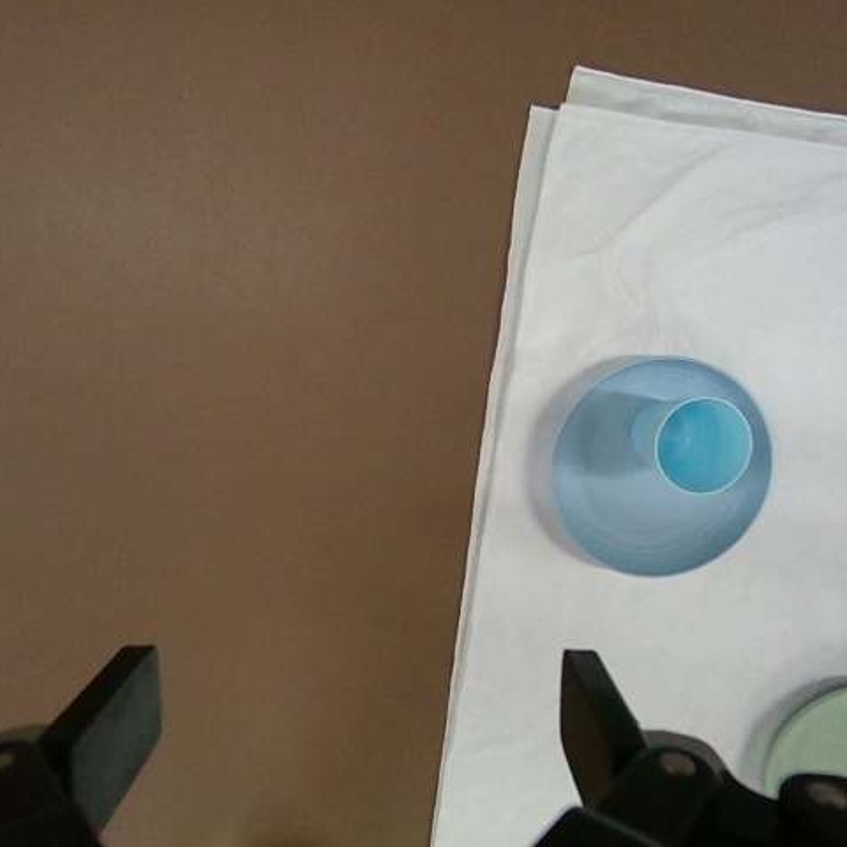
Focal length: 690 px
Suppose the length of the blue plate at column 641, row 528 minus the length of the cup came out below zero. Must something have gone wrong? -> Yes.
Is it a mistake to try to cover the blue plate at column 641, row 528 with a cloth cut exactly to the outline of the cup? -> Yes.
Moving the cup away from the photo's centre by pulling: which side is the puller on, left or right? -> Right.
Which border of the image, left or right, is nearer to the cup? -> Right.
